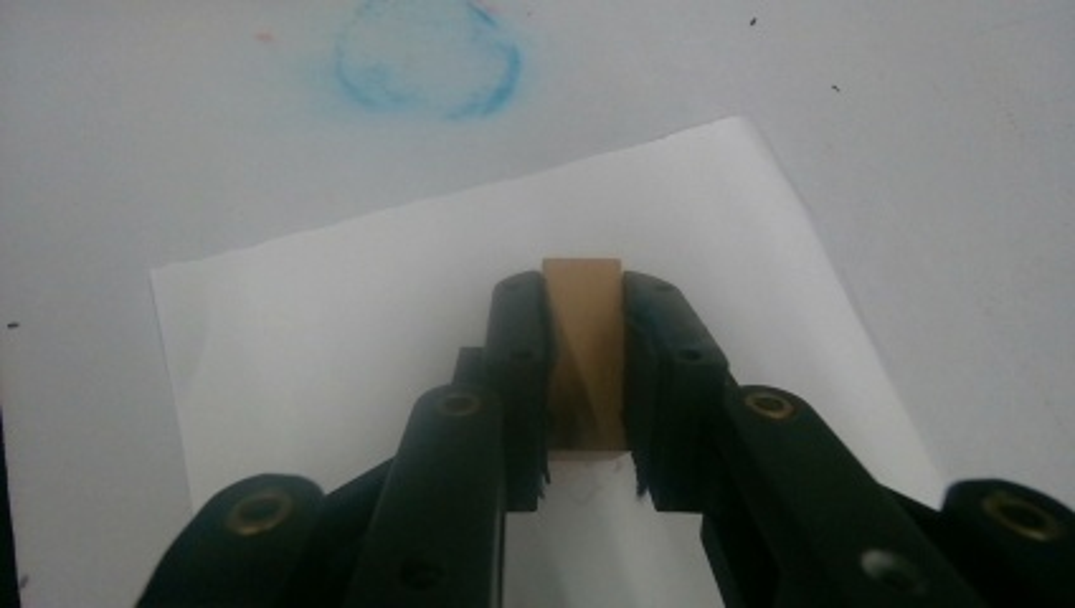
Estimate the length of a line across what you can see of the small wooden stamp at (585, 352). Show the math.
True size ≈ 3.4 cm
Opposite edges: (582, 260), (590, 450)
Apparent size = √((590 - 582)² + (450 - 260)²) = 190 px
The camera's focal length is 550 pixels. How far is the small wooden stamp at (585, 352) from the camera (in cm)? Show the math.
Distance from the camera = focal length × true size / apparent size = 550 × 3.4 / 190 = 9.8 cm
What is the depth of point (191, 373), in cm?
11.2
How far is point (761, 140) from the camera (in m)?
0.15
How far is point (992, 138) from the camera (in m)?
0.16
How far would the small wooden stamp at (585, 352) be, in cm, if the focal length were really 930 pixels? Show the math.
Distance from the camera = focal length × true size / apparent size = 930 × 3.4 / 190 = 16.6 cm
